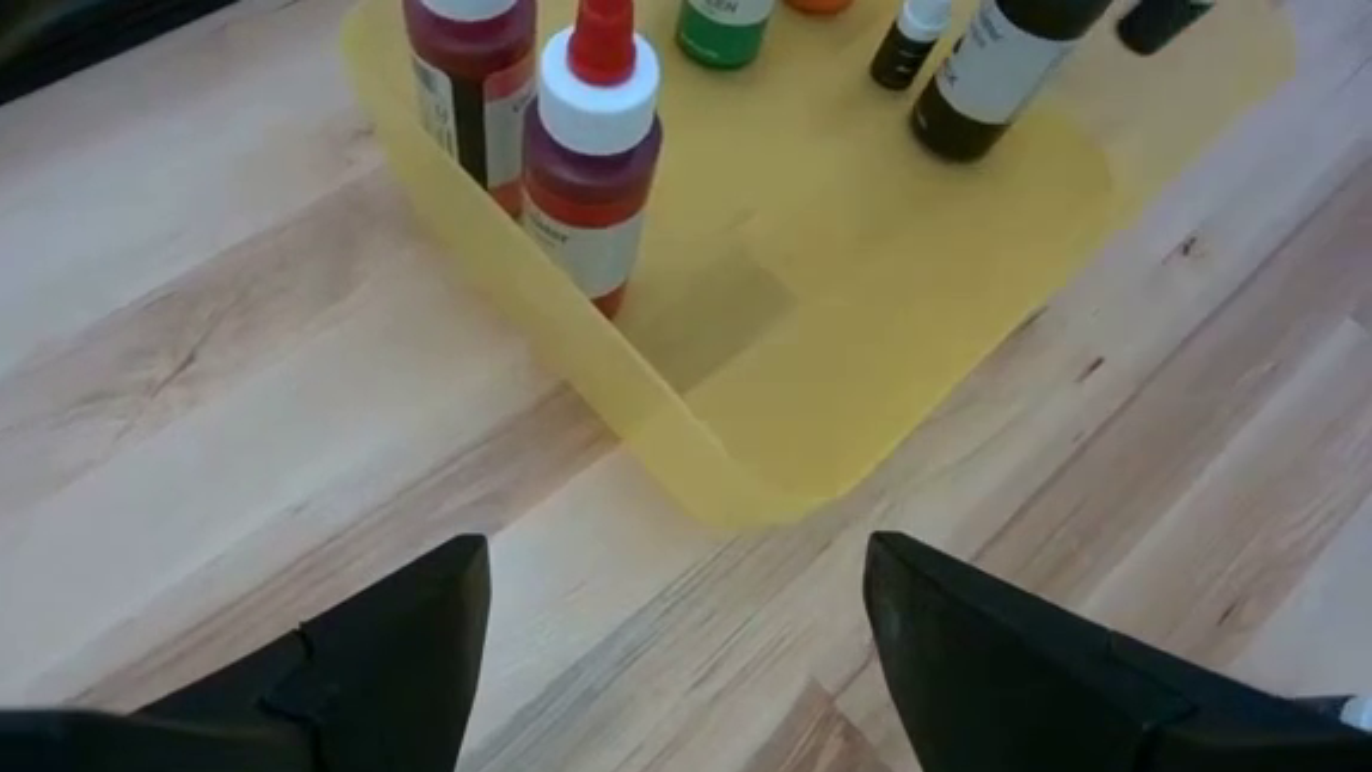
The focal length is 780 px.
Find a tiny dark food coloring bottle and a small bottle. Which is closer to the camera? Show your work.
Tiny dark food coloring bottle: pixel (1019, 39), depth ≈ 25.4 cm
Small bottle: pixel (593, 123), depth ≈ 16.8 cm
Depths: 16.8 < 25.4
Answer: small bottle
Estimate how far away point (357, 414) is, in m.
0.238
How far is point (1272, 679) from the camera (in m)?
0.242
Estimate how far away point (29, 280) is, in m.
0.241
